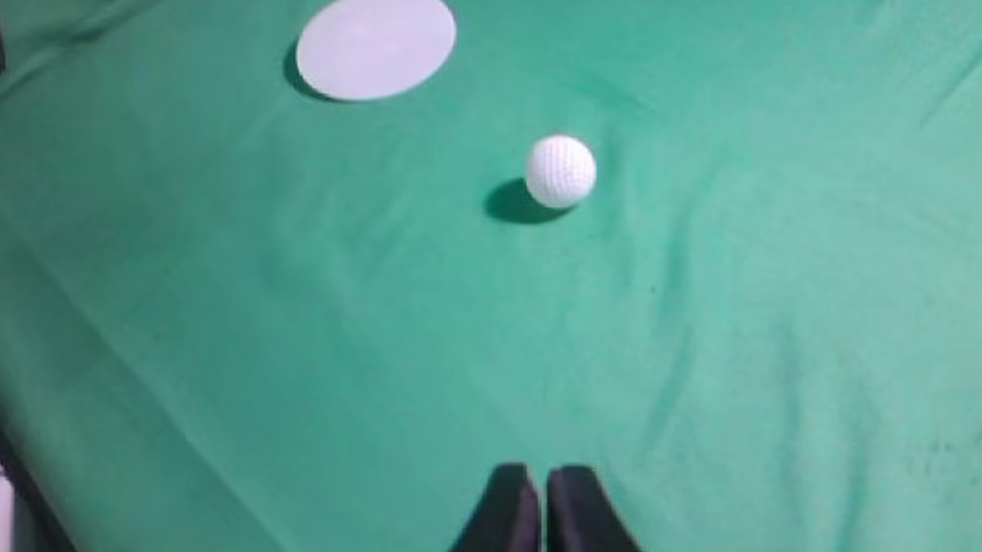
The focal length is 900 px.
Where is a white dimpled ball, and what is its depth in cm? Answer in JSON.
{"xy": [560, 171], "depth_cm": 48.6}
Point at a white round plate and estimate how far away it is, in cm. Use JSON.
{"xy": [377, 43], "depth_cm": 67.8}
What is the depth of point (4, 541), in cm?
47.5
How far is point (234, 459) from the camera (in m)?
0.438
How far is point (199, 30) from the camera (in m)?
0.762
